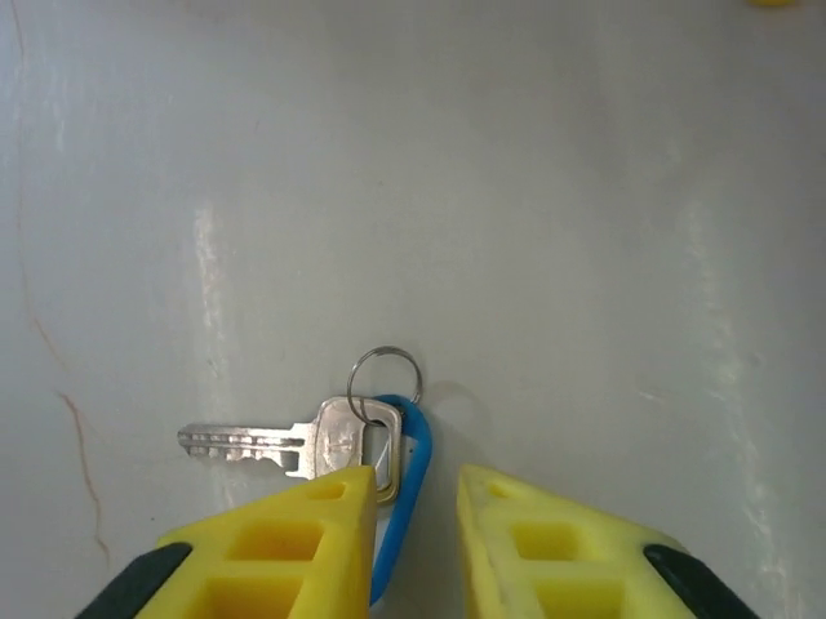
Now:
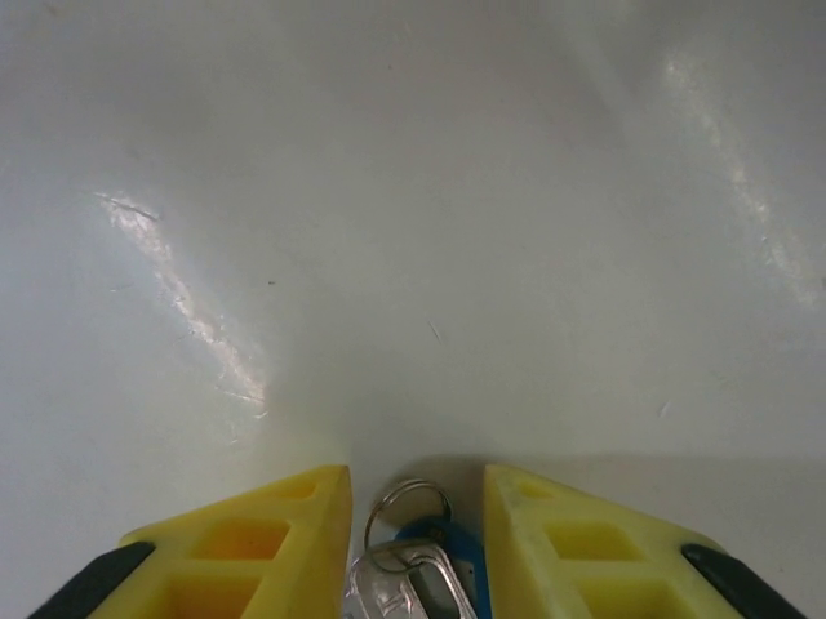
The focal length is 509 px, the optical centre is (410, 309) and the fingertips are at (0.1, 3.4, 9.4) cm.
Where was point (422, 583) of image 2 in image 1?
[370, 441]
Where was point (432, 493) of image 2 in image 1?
[407, 367]
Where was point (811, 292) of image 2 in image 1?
[742, 362]
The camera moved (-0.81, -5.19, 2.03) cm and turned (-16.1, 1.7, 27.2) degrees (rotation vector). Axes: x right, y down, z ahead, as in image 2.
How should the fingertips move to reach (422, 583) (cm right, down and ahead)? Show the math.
Same point in image 1: (370, 441)
Lens distortion: small
Without the rotation = (370, 441) rotated by (16.1, -1.7, -27.2) degrees = (387, 307)
Shift in y = 307 - 583 = -276 px
Pixels from centre = 307 - 309 = -2 px
Depth = (focal length · move down - pixels from centre · move ahead) / shift = (509 · (-5.19) - (-2) · 2.03) / (-276) = (-2641.71 - (-4.06)) / (-276) = -2637.65 / (-276) = 9.6 cm
Right of the camera = (x - centre x) · depth / focal length = (422 - 410) · 9.6 / 509 = 0.2 cm
Down from the camera = (y - centre y) · depth / focal length = (583 - 309) · 9.6 / 509 = 5.2 cm
From the fingertips = (right, down, depth) - fingertips = (0.2, 5.2, 9.6) - (0.1, 3.4, 9.4) = (0.1, 1.8, 0.2) cm
Between the fingers? maybe
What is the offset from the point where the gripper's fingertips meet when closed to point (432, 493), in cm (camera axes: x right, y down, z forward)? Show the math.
Same point in image 1: (407, 367)
Lens distortion: small
Without the rotation = (407, 367) rotated by (16.1, -1.7, -27.2) degrees = (386, 227)
Shift in y = 227 - 493 = -266 px
Pixels from centre = 227 - 309 = -82 px
Depth = (focal length · move down - pixels from centre · move ahead) / shift = (509 · (-5.19) - (-82) · 2.03) / (-266) = (-2641.71 - (-166.46)) / (-266) = -2475.25 / (-266) = 9.3 cm
Right of the camera = (x - centre x) · depth / focal length = (432 - 410) · 9.3 / 509 = 0.4 cm
Down from the camera = (y - centre y) · depth / focal length = (493 - 309) · 9.3 / 509 = 3.4 cm
From the fingertips = (right, down, depth) - fingertips = (0.4, 3.4, 9.3) - (0.1, 3.4, 9.4) = (0.3, 0.0, -0.1) cm
Between the fingers? yes
